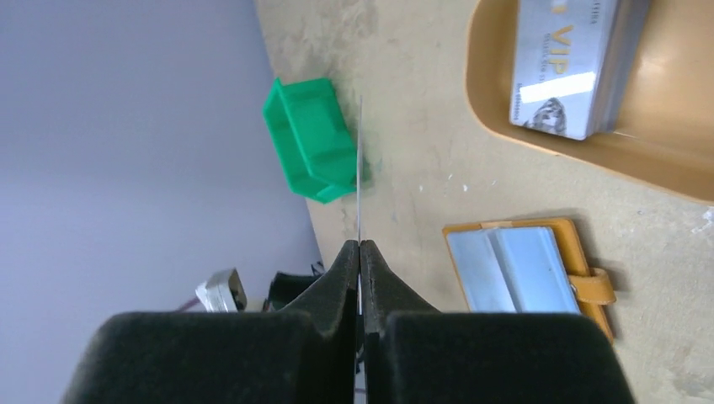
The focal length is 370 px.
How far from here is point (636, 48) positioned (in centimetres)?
20.4

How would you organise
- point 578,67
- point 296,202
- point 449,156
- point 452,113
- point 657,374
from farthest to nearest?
point 296,202 → point 449,156 → point 452,113 → point 657,374 → point 578,67

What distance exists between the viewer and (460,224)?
15.14 inches

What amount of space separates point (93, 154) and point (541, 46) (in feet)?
2.394

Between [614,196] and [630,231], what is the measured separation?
0.98 inches

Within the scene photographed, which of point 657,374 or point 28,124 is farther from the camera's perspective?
point 28,124

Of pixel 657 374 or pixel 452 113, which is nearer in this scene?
pixel 657 374

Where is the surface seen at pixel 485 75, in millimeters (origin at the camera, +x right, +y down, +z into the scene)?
(89, -98, 267)

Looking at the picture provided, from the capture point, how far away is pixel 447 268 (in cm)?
42.9

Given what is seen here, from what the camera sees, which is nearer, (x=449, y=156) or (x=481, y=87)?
(x=481, y=87)

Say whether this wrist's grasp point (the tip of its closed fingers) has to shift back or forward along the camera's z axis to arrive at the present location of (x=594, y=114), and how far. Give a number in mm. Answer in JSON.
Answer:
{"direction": "forward", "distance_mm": 64}

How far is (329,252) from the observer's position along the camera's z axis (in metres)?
0.768

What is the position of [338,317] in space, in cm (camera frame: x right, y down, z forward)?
(-0.5, 2.1, 7.1)

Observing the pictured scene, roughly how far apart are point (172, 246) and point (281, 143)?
336 millimetres

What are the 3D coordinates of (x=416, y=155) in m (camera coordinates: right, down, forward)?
(0.059, -0.060, 0.413)

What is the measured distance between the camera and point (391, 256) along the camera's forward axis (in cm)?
53.5

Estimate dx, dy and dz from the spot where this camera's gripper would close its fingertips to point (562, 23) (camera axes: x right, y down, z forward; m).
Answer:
(0.116, -0.121, 0.058)

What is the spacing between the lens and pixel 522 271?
0.315 metres

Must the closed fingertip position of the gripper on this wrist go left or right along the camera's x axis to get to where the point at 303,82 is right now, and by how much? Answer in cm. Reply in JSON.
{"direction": "left", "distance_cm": 8.2}

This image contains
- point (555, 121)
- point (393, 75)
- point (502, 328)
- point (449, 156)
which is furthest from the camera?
point (393, 75)

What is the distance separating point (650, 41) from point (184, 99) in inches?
28.72

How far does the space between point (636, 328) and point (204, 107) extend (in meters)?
0.753

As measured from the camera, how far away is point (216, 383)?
3.0 centimetres

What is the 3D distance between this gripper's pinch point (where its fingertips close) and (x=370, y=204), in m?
0.396

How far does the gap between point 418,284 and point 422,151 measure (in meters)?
0.192

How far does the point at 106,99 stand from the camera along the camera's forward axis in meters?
0.648

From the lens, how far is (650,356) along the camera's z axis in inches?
10.04
